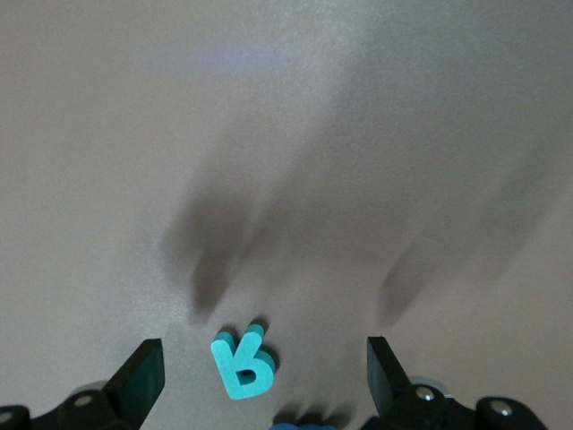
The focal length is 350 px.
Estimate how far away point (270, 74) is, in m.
0.15
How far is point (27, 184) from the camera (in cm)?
16.0
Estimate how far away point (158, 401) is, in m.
0.18
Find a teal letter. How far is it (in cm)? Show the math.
Position in the image: (245, 366)
Opposite edges: (218, 370), (268, 354)
Apparent size = sqrt((268 - 218)^2 + (370 - 354)^2) = 52 px
Real size ≈ 2.5 cm
Depth = focal length * real size / apparent size = 350 * 2.5 / 52 = 16.8 cm
